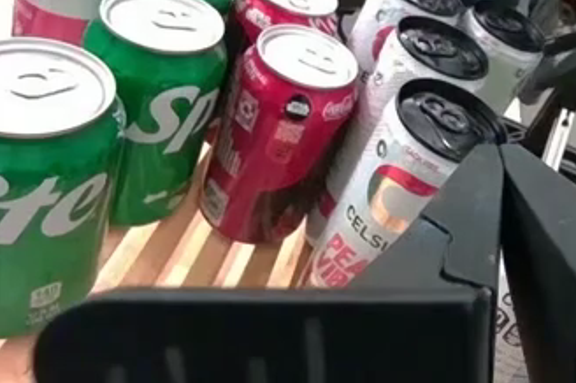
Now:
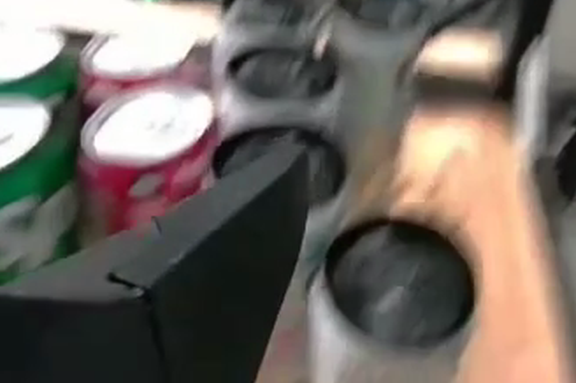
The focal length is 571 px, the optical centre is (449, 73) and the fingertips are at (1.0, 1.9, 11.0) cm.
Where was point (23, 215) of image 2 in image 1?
[188, 101]
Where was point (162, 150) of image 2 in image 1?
[317, 82]
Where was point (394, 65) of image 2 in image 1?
[518, 76]
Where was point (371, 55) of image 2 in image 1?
[502, 61]
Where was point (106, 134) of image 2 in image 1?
[271, 52]
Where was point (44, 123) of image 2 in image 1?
[221, 26]
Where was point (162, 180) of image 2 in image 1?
[313, 107]
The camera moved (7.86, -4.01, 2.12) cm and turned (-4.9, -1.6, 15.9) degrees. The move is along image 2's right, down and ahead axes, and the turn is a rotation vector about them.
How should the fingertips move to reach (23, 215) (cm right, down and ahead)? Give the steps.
Match in image 1: (188, 101)
Lens distortion: small
With the camera's turn undone = (188, 101) rotated by (4.9, 1.6, -15.9) degrees = (219, 120)
Shift in x = 219 − 23 = 196 px
Pixels from centre = 219 − 449 = -230 px
Depth = (focal length × move right − pixels from centre × move ahead) / shift = (571 × 7.86 − (-230) × 2.12) / 196 = (4488.06 − (-487.6)) / 196 = 4975.66 / 196 = 25.4 cm
Right of the camera ≈ -19.2 cm
Down from the camera ≈ 6.4 cm
From the fingertips = (right, down, depth) − fingertips = (-19.2, 6.4, 25.4) − (1.0, 1.9, 11.0) = (-20.2, 4.5, 14.4) cm
Between the fingers? no
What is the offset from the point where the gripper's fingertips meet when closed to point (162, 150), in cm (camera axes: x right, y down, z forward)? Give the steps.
Match in image 1: (317, 82)
Lens distortion: small
With the camera's turn undone = (317, 82) rotated by (4.9, 1.6, -15.9) degrees = (334, 67)
Shift in x = 334 − 162 = 172 px
Pixels from centre = 334 − 449 = -115 px
Depth = (focal length × move right − pixels from centre × move ahead) / shift = (571 × 7.86 − (-115) × 2.12) / 172 = (4488.06 − (-243.8)) / 172 = 4731.86 / 172 = 27.5 cm
Right of the camera ≈ -14.0 cm
Down from the camera ≈ 3.7 cm
From the fingertips = (right, down, depth) − fingertips = (-14.0, 3.7, 27.5) − (1.0, 1.9, 11.0) = (-15.0, 1.8, 16.5) cm
Between the fingers? no
